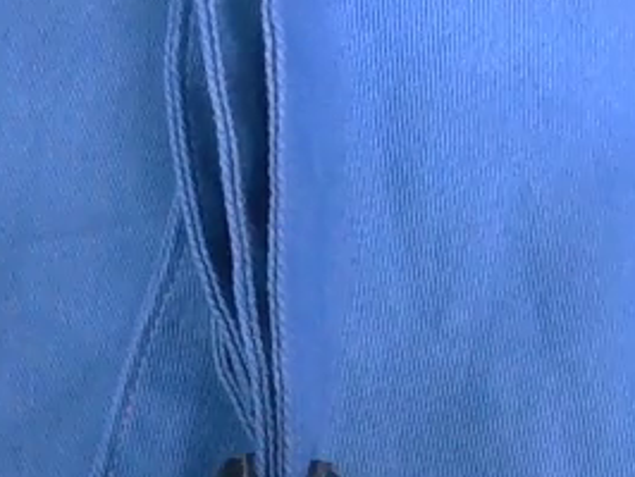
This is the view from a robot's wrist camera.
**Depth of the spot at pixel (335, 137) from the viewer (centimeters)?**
15.3 centimeters.

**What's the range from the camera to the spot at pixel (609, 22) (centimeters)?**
15.8 centimeters.

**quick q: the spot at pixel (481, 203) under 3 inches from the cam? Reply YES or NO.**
NO.

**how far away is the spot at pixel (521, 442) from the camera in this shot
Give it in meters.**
0.157 meters.

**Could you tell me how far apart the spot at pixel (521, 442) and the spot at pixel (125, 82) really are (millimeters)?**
90 millimeters.

